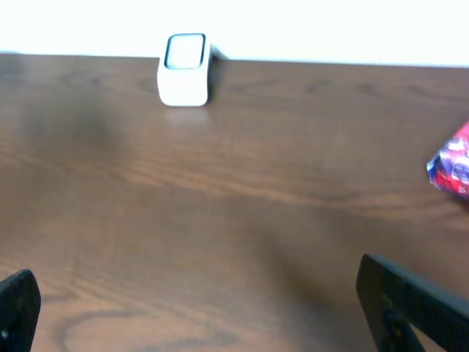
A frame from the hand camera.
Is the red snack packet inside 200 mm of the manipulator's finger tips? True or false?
false
